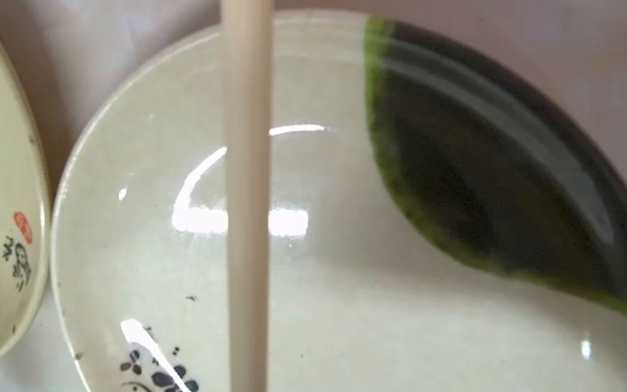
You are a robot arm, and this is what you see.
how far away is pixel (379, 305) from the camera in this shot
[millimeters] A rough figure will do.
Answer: About 130 mm
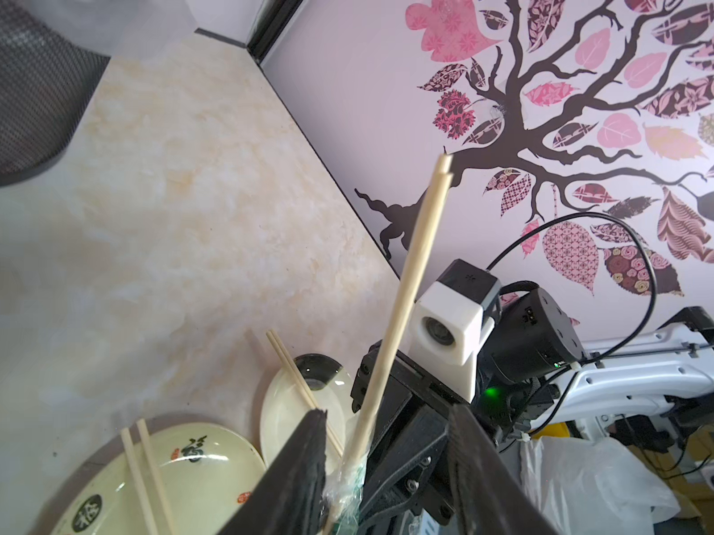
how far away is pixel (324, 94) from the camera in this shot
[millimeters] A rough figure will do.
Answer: About 700 mm
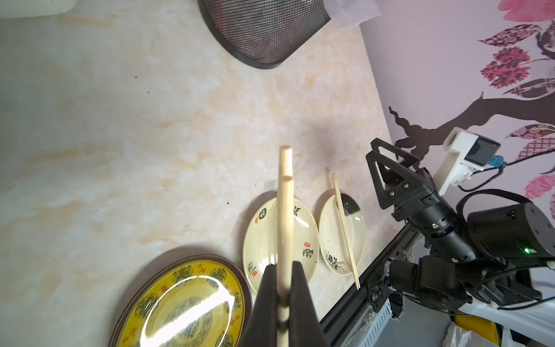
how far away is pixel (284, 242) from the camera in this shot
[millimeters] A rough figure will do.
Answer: About 69 mm
